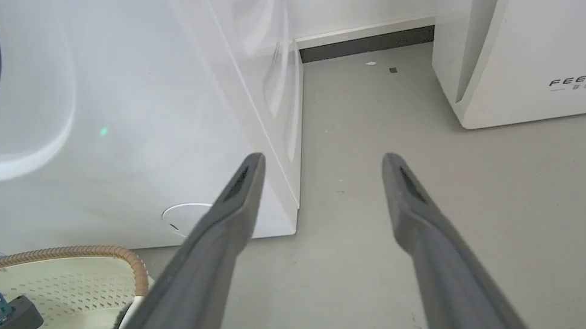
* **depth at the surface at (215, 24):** 25 cm
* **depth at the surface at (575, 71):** 38 cm
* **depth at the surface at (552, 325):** 31 cm
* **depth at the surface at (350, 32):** 71 cm
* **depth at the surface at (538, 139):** 46 cm
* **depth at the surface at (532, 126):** 48 cm
